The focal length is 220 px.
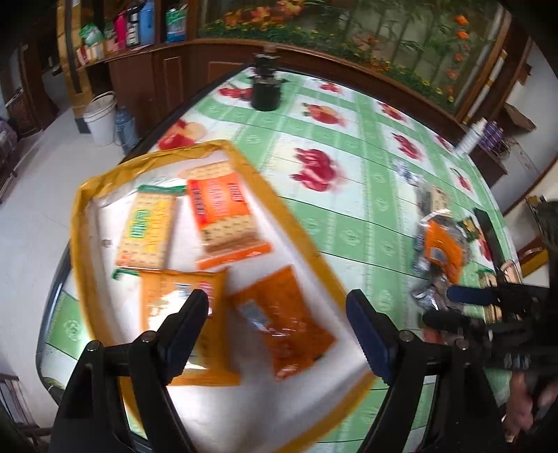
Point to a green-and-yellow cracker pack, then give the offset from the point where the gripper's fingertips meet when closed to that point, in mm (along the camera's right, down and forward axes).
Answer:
(146,231), offset (-119, -37, 38)

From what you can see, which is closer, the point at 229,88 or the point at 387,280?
the point at 387,280

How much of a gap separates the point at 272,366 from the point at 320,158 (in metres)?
0.270

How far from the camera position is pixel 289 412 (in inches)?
5.20

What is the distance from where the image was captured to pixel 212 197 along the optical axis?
20.1 centimetres

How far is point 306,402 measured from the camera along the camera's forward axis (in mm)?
139

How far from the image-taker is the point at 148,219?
0.573 ft

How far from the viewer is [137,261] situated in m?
0.153

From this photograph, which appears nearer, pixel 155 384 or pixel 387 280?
pixel 155 384

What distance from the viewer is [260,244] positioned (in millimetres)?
200

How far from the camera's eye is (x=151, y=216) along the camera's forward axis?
17.7cm

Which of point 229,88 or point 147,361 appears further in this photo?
point 229,88

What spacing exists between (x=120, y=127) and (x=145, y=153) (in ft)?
4.200

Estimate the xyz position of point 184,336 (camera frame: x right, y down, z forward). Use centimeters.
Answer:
(-4.0, 4.4, 7.8)

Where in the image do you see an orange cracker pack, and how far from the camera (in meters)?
(224, 217), 0.194 meters

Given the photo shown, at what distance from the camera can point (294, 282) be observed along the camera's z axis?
7.29 inches

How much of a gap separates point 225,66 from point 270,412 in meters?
1.447

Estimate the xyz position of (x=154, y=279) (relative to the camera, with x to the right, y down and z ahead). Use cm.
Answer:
(-9.4, 3.5, 14.2)

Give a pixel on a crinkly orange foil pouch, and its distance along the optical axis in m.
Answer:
[282, 321], 0.158 m

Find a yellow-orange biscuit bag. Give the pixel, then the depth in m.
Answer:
(216, 347), 0.135 m

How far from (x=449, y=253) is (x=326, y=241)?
174 millimetres
